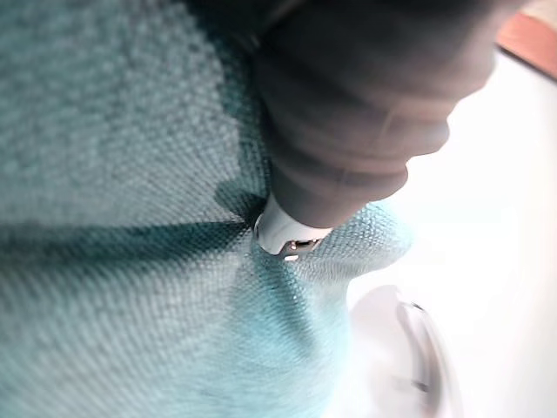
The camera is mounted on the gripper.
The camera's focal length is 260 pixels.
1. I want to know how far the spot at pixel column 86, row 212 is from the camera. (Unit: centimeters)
about 7.8 cm
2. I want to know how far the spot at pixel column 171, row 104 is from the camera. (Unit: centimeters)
about 7.0 cm
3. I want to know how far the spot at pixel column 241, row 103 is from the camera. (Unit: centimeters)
about 7.3 cm
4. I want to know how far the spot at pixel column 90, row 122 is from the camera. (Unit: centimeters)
about 7.3 cm
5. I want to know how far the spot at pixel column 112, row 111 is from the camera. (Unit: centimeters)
about 7.3 cm
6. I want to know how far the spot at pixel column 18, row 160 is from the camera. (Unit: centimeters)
about 7.2 cm
